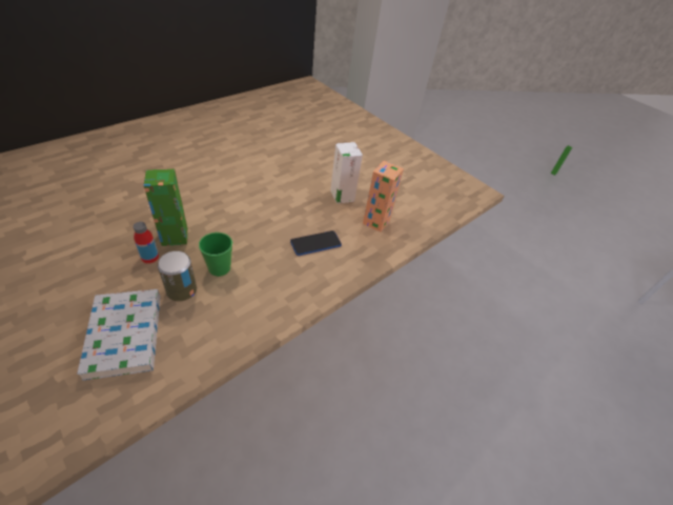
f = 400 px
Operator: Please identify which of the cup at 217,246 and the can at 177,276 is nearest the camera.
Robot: The can.
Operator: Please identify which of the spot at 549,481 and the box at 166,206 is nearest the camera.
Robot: The box at 166,206.
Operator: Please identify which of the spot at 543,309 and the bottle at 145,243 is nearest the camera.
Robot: The bottle at 145,243.
